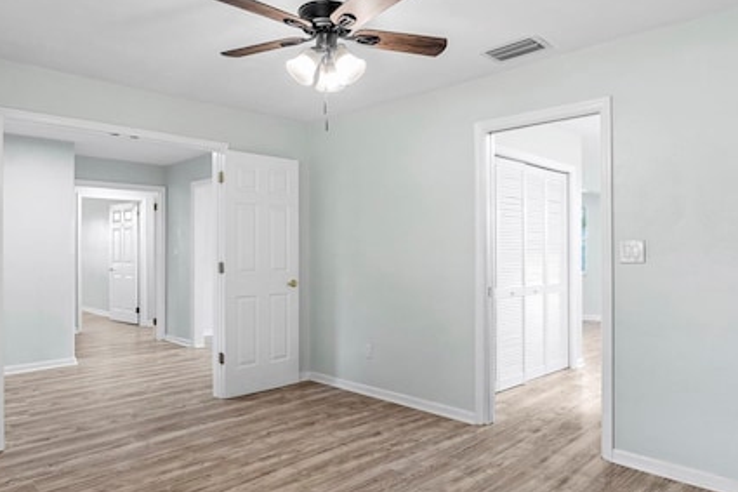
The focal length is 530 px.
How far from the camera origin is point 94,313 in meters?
10.4

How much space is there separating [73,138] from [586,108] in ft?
16.9

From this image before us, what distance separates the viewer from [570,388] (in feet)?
16.4

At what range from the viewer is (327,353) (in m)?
5.10

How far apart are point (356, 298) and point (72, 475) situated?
2.59 m

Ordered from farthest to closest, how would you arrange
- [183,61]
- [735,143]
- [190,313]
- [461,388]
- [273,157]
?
[190,313], [273,157], [461,388], [183,61], [735,143]

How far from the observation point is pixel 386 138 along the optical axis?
180 inches

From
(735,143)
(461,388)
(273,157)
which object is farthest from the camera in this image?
(273,157)

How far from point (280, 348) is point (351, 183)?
1651mm

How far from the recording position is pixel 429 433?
3.75 meters

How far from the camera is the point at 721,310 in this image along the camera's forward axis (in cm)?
293

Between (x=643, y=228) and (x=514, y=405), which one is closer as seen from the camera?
(x=643, y=228)

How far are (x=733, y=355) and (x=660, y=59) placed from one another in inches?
65.1

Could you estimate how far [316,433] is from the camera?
3.69 m

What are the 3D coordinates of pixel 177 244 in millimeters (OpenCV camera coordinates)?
(-2679, -26, 7289)

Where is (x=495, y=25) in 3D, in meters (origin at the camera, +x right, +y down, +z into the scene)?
(0.70, -1.24, 3.00)

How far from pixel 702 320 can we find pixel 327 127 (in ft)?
10.1

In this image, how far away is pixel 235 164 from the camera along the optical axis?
4.53 meters

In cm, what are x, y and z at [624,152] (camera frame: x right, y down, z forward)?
(151, -56, 325)

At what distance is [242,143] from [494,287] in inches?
97.9

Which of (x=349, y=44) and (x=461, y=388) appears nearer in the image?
(x=349, y=44)

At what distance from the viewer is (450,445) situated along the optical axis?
139 inches
